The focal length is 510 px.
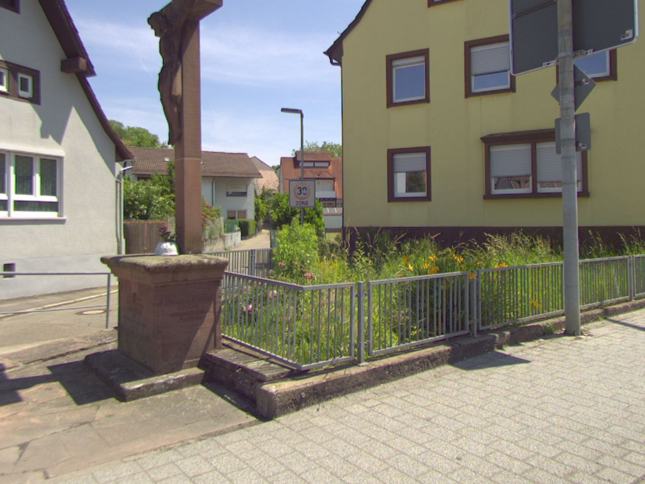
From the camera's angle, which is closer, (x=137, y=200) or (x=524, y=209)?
(x=524, y=209)

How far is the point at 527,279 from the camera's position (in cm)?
661

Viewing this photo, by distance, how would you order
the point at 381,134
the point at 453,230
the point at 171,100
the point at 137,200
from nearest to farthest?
1. the point at 171,100
2. the point at 453,230
3. the point at 381,134
4. the point at 137,200

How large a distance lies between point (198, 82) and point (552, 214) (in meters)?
11.6

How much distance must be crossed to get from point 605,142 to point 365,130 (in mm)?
6723

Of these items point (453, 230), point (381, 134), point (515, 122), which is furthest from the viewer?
point (381, 134)

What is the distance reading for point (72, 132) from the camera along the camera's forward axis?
14726 millimetres

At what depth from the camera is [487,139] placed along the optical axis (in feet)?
46.7

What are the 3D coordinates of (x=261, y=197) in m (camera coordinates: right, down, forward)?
(-7.89, -5.55, 65.61)

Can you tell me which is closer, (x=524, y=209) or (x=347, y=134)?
(x=524, y=209)

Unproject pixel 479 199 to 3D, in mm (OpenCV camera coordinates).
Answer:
(4477, -1184, 14618)

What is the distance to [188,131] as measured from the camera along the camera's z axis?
4.76 meters

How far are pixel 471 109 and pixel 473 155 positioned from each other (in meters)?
1.26

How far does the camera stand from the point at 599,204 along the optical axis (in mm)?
13169

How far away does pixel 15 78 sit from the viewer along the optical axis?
43.2ft

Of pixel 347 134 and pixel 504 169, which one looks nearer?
pixel 504 169

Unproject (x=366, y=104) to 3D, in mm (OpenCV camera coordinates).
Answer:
(1384, -4226, 16121)

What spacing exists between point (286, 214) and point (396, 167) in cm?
876

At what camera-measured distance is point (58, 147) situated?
14.3 metres

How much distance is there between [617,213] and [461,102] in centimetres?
496

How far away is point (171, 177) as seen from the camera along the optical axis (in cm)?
3263

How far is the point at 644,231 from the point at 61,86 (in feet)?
52.5

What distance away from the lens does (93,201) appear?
15.4 meters
